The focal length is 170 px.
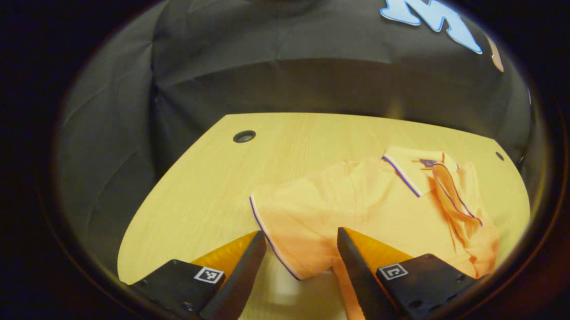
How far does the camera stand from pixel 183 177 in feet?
0.923

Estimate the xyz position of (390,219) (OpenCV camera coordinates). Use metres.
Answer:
(0.140, 0.091, 0.173)

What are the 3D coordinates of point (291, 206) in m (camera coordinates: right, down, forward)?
(0.008, 0.069, 0.206)

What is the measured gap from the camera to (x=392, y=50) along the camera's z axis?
0.265 m

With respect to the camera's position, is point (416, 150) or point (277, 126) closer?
point (416, 150)

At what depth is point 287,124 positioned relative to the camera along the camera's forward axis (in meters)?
0.406

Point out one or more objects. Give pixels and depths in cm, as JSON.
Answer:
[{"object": "orange polo shirt", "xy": [362, 203], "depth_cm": 20.4}, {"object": "wooden table", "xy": [203, 178], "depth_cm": 27.8}]

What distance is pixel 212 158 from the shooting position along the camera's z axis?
0.323 metres

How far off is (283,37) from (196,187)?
18.35 inches

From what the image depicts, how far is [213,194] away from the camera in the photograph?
245 mm

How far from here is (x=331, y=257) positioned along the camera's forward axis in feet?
0.460

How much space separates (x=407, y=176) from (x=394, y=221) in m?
0.109

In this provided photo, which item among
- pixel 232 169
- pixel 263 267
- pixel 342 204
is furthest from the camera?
pixel 232 169

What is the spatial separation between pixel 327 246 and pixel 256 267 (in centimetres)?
8.8

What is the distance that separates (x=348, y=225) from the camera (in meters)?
0.178

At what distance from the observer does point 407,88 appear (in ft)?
1.036

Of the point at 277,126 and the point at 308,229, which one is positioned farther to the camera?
the point at 277,126

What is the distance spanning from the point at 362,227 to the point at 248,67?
51.4 cm
